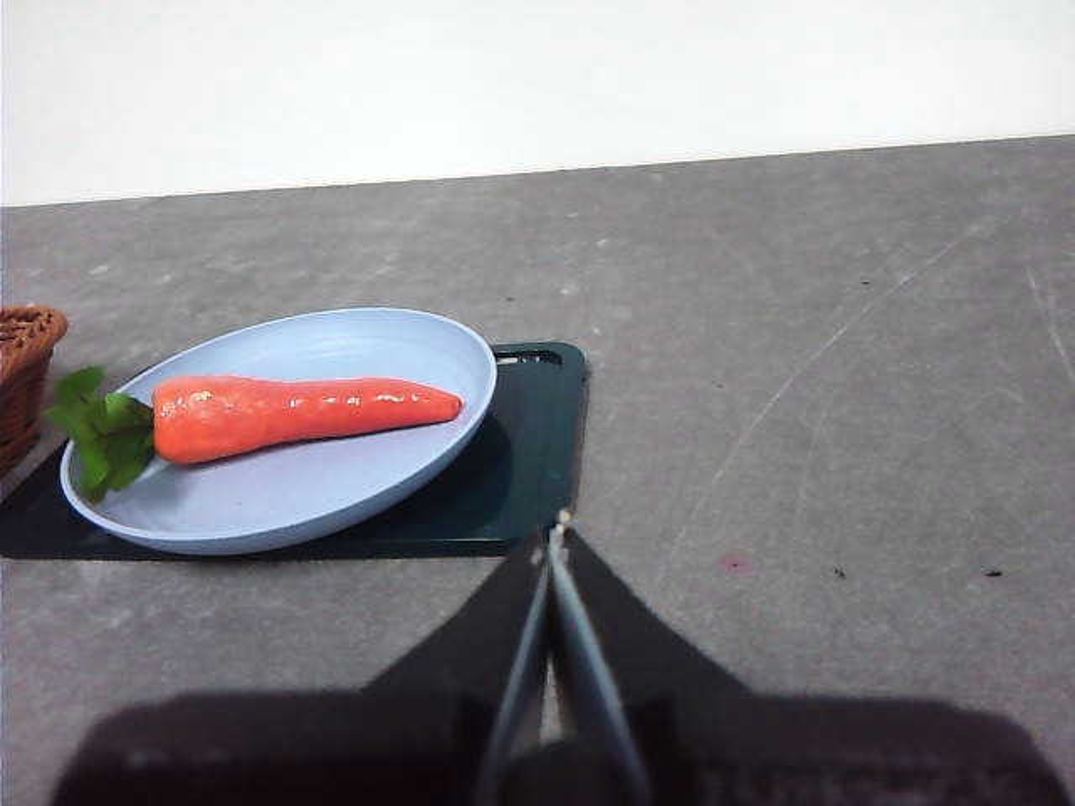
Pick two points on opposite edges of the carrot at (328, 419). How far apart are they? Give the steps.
Actual size ≈ 12.7 cm
Edge pixels: (155, 419), (447, 419)
Size in pixels = 447 - 155 = 292 px
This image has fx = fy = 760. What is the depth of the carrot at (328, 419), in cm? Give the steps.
Distance from the camera = focal length × actual size / size in pixels = 760 × 12.7 / 292 = 33.1 cm
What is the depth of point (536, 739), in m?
0.11
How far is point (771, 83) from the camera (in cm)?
65.9
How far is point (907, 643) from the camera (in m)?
0.25
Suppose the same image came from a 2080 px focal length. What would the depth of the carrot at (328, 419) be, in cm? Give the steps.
Distance from the camera = focal length × actual size / size in pixels = 2080 × 12.7 / 292 = 90.5 cm
